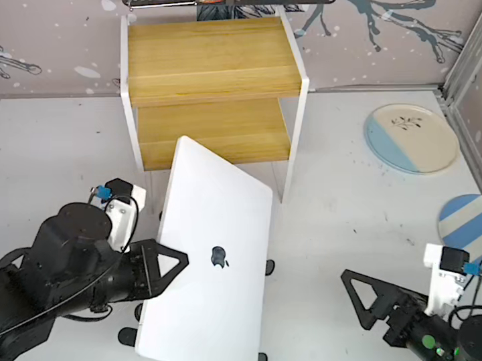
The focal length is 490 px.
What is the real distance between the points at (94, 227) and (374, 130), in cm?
84.5
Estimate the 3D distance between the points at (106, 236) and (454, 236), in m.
0.776
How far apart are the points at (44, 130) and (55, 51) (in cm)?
19.4
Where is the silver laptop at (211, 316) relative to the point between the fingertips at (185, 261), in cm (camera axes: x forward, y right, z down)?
2.8, 3.7, 8.5
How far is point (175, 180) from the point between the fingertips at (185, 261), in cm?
11.0
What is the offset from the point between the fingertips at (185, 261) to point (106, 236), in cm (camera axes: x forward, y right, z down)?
-16.6, -7.5, -6.7
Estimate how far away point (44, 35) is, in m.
1.151
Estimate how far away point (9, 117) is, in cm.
121.6
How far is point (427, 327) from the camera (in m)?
0.600
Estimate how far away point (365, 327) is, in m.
0.605
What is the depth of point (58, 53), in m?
1.175
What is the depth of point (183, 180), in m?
0.685
